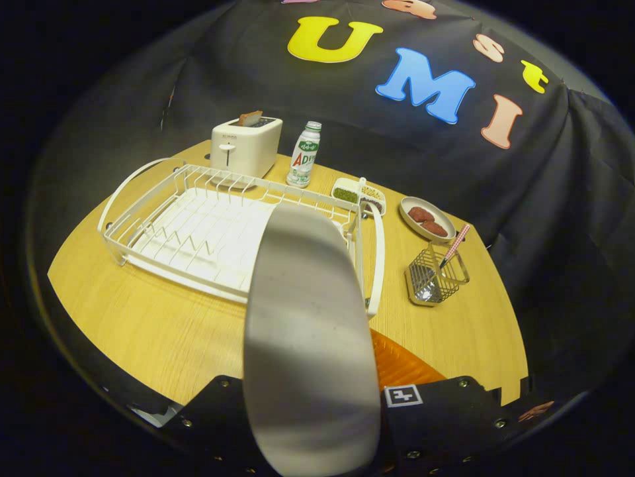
- deeper of the surface at column 430, row 141 and the surface at column 194, row 167: surface at column 430, row 141
- farther from lens, the surface at column 393, row 181 or the surface at column 329, row 119: surface at column 393, row 181
- the surface at column 514, row 189 observed depth (cm): 68.0
- the surface at column 515, row 283 range from camera (cm): 66.5
- range the surface at column 430, row 141 to the surface at column 194, row 167 (cm): 80.2
- sensor-to-surface at column 347, row 179 distance (cm): 64.9
